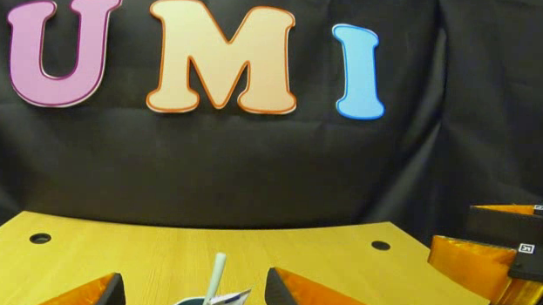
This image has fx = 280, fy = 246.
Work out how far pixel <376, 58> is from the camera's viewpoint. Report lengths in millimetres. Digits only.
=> 744
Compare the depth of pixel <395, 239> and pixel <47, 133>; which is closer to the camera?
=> pixel <47, 133>
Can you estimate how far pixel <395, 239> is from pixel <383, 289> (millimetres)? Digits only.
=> 293
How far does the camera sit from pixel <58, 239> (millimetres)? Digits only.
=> 466
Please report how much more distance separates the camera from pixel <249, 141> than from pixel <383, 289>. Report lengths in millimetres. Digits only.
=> 176
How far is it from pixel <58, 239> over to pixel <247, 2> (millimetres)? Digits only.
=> 791
